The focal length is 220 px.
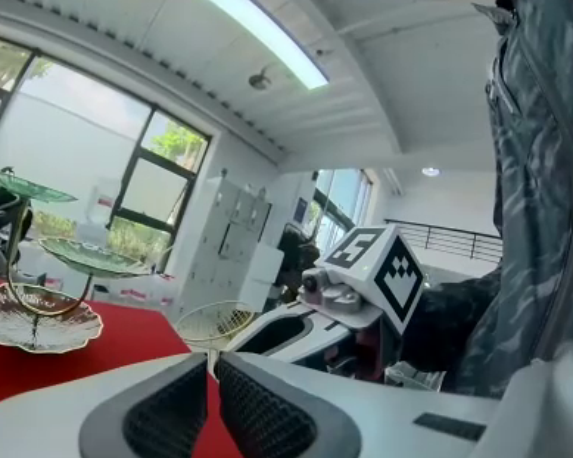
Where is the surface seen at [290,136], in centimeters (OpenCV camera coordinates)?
(11.0, -137.5, 328.9)

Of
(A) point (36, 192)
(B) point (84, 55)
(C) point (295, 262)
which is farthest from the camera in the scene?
(C) point (295, 262)

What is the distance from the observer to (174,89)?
222.7 cm

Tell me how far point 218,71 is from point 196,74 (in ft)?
1.01

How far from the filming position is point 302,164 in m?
3.47

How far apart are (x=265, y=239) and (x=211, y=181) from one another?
1.25 meters

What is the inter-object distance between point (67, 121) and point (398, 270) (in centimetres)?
320.6

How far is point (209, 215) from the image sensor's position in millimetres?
2480

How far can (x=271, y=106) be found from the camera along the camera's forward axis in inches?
106.00

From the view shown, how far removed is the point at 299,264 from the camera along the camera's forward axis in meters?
3.63

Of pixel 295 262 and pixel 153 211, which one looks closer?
pixel 153 211

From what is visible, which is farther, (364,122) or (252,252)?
(252,252)

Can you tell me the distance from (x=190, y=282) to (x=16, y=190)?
7.945ft

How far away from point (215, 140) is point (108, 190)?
1.73m

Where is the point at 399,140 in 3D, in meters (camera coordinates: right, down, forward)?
(1.305, -0.971, 2.475)

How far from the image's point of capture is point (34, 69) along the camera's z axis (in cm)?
117.8

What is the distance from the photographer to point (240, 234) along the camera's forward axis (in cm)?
285.8

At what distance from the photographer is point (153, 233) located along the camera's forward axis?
8.692 ft

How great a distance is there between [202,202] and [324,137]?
190.8 centimetres

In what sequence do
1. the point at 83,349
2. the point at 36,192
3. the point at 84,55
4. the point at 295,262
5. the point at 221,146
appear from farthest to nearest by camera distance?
1. the point at 295,262
2. the point at 221,146
3. the point at 84,55
4. the point at 83,349
5. the point at 36,192

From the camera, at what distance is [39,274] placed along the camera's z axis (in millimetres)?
1171

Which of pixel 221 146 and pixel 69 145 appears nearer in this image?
pixel 69 145

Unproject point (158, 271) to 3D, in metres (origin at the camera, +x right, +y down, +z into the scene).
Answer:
(-1.732, 0.596, 2.672)
